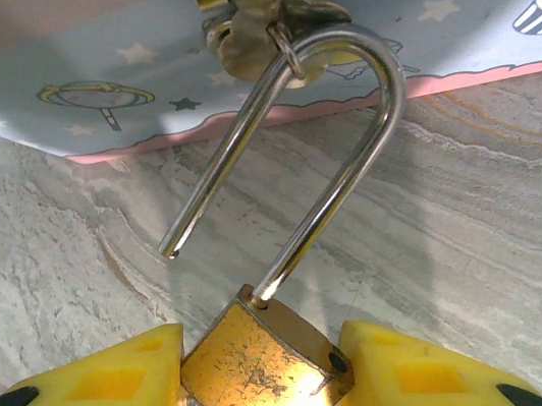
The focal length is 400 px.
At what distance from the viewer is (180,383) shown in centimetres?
8.1

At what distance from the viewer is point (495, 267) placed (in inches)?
3.53

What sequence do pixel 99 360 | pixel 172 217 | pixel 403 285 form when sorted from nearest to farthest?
1. pixel 99 360
2. pixel 403 285
3. pixel 172 217

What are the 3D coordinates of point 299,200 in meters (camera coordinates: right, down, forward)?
(0.007, -0.001, 0.105)

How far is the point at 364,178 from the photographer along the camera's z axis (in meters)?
0.101

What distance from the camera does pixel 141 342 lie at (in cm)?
8.1

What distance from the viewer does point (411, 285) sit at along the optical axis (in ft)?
0.309

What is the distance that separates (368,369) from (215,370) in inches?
1.17

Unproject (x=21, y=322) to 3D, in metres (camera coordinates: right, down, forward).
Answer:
(-0.079, 0.038, 0.125)

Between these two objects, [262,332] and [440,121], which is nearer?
[262,332]

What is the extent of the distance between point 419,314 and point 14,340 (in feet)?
0.397

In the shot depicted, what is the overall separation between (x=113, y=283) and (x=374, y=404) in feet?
0.270

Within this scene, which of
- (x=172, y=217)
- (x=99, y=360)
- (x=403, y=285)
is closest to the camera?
(x=99, y=360)

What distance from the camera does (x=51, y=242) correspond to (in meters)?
0.126

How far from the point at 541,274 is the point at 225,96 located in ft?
0.259

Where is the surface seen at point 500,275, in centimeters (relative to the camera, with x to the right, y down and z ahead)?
(5.1, 1.6, 8.9)

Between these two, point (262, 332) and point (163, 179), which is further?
point (163, 179)

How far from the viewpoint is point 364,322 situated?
0.298 ft

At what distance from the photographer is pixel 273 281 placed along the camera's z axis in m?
0.083

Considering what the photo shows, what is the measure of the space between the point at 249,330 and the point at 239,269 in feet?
0.099

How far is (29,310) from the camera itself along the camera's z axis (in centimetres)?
12.4

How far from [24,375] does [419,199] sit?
12.7cm
